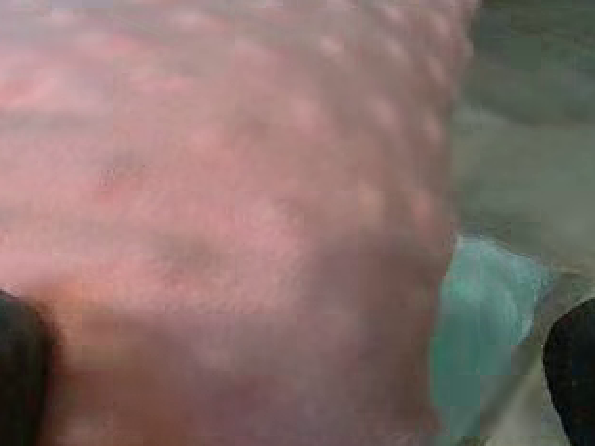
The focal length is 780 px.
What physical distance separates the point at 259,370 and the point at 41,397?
3.1cm

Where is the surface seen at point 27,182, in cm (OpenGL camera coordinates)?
(-4.4, 0.6, -12.6)

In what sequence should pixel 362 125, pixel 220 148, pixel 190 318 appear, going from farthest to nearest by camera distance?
pixel 362 125
pixel 220 148
pixel 190 318

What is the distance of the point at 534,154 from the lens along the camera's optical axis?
0.989 m

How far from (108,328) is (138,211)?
24 mm

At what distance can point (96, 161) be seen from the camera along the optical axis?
5.17 inches

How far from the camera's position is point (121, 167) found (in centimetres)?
13.1

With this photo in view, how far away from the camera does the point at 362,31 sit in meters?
0.206

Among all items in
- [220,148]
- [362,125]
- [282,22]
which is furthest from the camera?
[282,22]

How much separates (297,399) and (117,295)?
29 millimetres

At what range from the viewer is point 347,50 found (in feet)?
0.641

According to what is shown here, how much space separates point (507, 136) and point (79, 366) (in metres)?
0.980

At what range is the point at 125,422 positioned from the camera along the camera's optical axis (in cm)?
9.8

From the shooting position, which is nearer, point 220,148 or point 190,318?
point 190,318

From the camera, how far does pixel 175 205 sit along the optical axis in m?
0.126

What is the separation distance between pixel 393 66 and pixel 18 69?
8.9 cm

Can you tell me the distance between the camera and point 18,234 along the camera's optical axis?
119mm

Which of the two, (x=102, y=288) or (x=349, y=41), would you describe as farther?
(x=349, y=41)

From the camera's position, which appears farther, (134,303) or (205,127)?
(205,127)

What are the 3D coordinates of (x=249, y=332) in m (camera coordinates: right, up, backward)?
(-0.007, -0.016, -0.111)

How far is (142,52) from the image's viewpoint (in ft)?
0.577

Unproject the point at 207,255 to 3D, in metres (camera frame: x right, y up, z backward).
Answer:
(-0.014, -0.005, -0.118)
